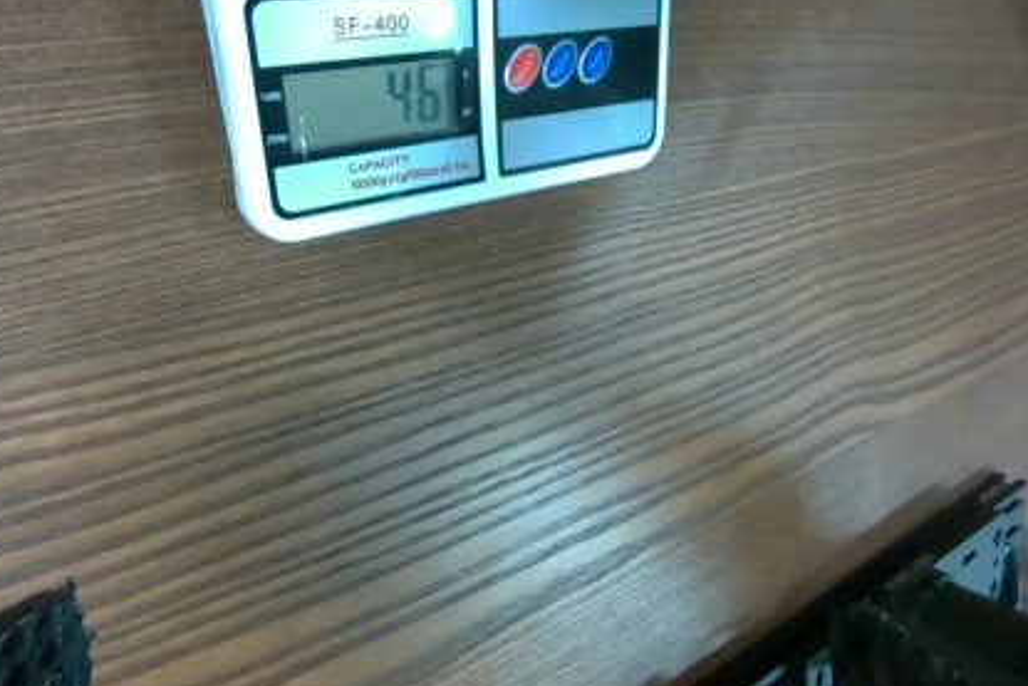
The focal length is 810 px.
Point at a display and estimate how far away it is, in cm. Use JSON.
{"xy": [387, 102], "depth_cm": 21.6}
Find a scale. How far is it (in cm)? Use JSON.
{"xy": [442, 40], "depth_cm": 22.0}
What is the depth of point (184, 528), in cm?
22.7
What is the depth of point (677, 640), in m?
0.365
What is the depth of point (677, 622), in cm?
36.2
